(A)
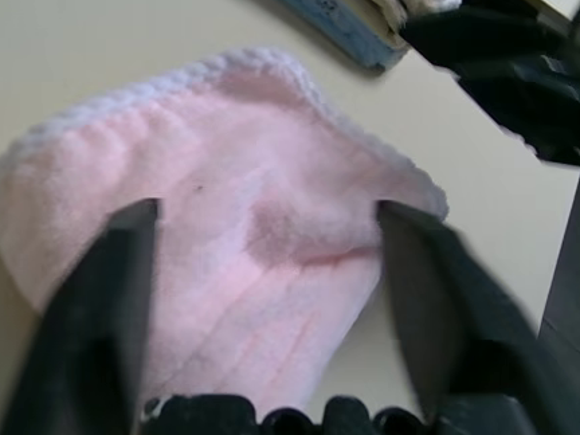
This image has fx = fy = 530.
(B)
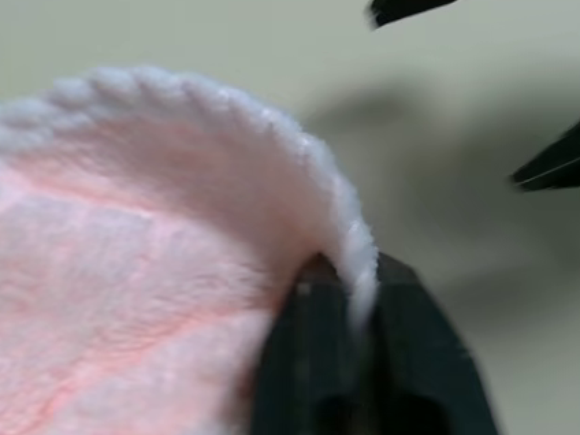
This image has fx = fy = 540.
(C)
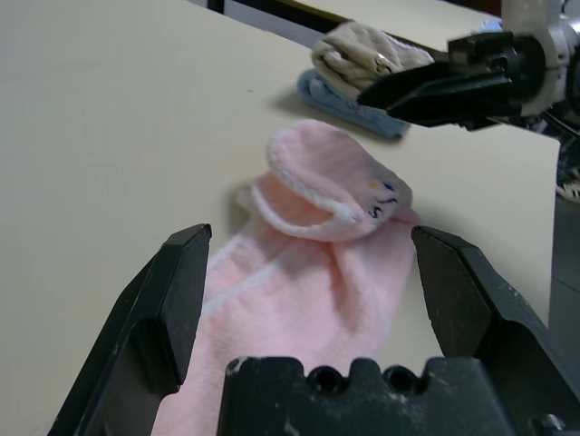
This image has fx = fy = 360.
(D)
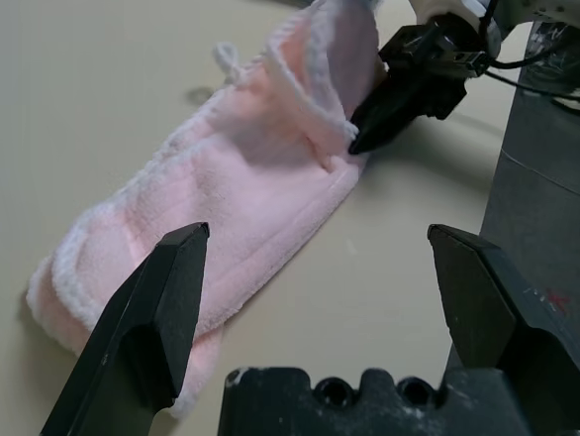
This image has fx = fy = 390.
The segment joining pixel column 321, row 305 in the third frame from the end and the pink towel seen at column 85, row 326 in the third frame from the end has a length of 2.2 in.
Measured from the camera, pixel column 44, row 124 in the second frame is 5.1 in away.
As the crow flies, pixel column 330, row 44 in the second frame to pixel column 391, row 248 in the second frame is 3.6 in.
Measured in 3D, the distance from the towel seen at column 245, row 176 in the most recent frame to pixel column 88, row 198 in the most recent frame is 3.7 in.
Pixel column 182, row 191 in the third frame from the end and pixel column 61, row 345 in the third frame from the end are 1.7 in apart.
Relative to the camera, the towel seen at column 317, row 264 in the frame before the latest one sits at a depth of 9.6 in.
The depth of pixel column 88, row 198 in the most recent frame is 9.2 in.
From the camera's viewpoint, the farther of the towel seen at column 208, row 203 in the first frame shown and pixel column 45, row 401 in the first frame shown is the towel seen at column 208, row 203 in the first frame shown.
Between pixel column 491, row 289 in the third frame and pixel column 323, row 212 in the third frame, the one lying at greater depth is pixel column 323, row 212 in the third frame.
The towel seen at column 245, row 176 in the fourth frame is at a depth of 9.9 in.
